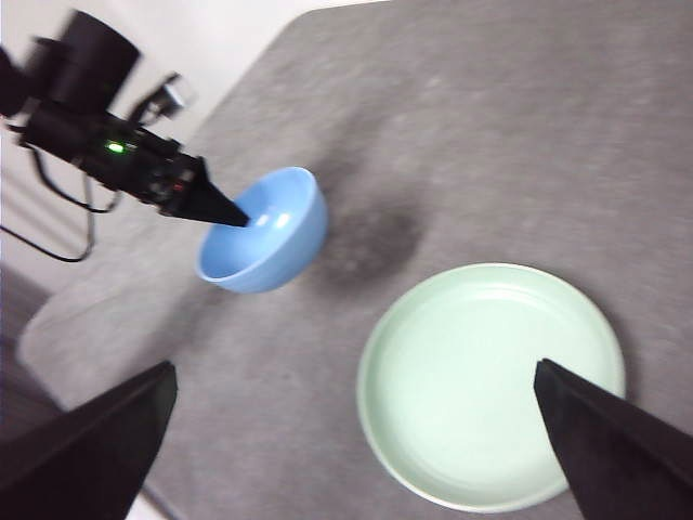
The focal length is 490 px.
1. Vertically, in the tool's frame, how far is it from the tool tip's line to the plate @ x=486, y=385 in cm? Number only. Positive means up.
-16.6
2. Find the depth of the bowl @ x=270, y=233. Report lengths in cm. Number only.
51.0
3. Ignoring left-right and up-down, how far ahead of the fingers along the approach axis is the plate in cm? Number only.
22.6
4. Does the bowl lie left or right of the jaws?
left
5. how far left or right do the fingers have to go to be in line with the plate
Report lengths in cm. Number only. Use signs: + is right.
10.6
